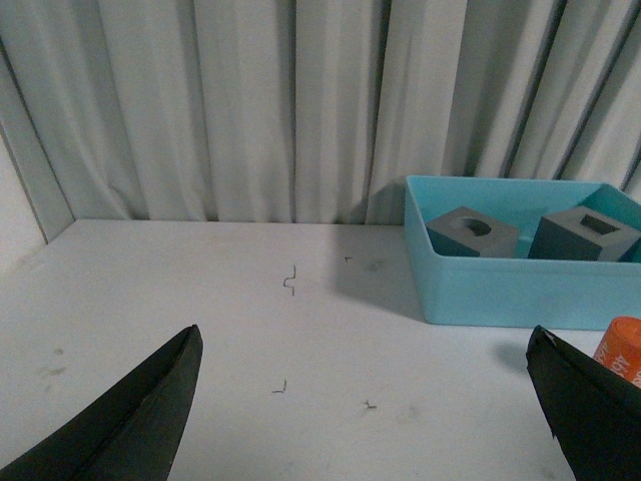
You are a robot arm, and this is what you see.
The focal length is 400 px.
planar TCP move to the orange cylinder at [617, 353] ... right by 26.0 centimeters, then down by 19.3 centimeters
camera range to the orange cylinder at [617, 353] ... 35.8 centimeters
